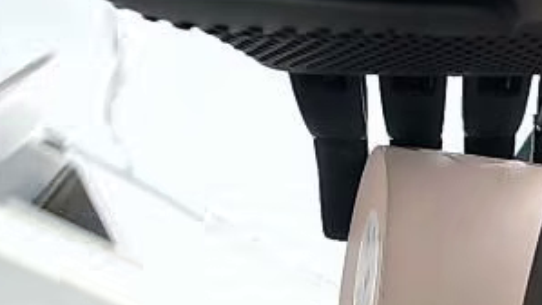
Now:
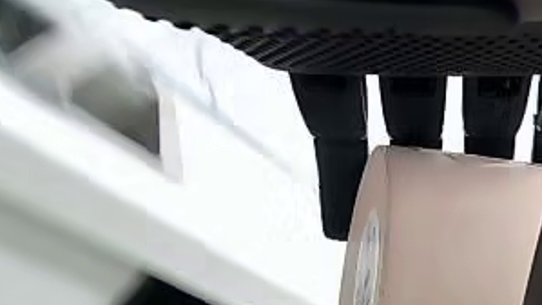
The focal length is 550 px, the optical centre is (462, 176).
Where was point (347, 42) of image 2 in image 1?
on the gripper
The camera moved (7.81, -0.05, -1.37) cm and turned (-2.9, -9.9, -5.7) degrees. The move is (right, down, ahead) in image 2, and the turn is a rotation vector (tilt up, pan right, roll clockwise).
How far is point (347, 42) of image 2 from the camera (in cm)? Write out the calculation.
In image 1: it moves with the camera, so can't triangulate
Estimated depth ≈ 8.6 cm
